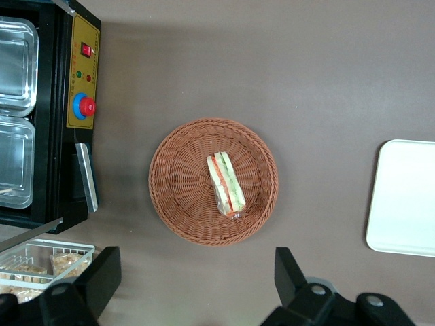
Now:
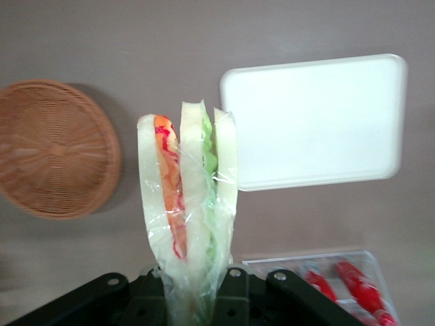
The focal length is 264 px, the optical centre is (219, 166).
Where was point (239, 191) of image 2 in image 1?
[370, 250]
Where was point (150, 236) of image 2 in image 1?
moved
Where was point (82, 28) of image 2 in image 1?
[266, 81]
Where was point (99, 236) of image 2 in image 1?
[222, 266]
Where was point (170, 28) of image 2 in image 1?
[345, 94]
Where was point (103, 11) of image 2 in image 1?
[288, 70]
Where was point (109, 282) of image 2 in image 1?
on the gripper
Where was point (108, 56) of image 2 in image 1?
[281, 108]
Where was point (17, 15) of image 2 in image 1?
[214, 63]
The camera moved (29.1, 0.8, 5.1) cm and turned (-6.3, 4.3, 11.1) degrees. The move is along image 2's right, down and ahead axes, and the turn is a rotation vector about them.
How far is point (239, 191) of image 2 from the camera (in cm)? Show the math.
Match in image 1: (370, 250)
Lens distortion: small
Without the rotation = (370, 250) rotated by (6.3, -4.3, -11.1) degrees = (352, 190)
Disparity in x = 352 - 239 = 113 px
Pixels from centre = 352 - 219 = 133 px
Depth = (focal length · move right - pixels from centre · move ahead) / disparity = (264 · 29.1 - 133 · 5.1) / 113 = (7682.4 - 678.3) / 113 = 7004.1 / 113 = 62.0 cm
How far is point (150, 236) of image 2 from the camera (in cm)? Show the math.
Match in image 1: it moved, so can't triangulate
Depth by eye ≈ 11.2 cm
